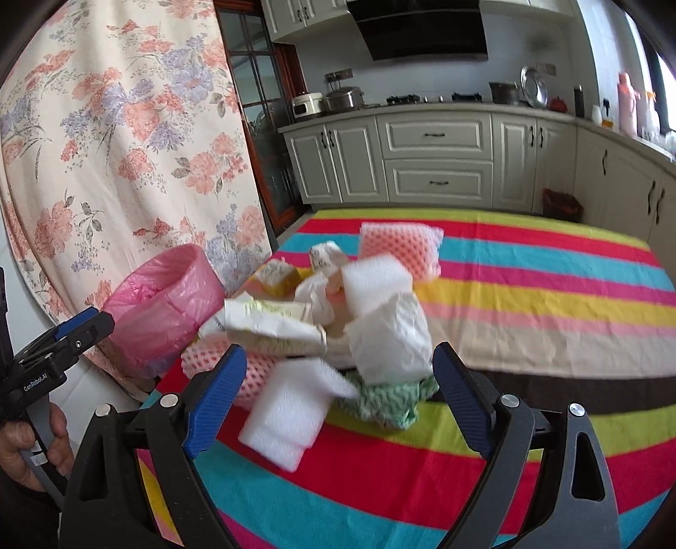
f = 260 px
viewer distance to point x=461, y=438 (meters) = 0.170
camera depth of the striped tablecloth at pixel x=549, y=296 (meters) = 0.254
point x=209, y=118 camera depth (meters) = 0.526
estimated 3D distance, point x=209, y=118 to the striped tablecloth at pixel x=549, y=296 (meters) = 0.800
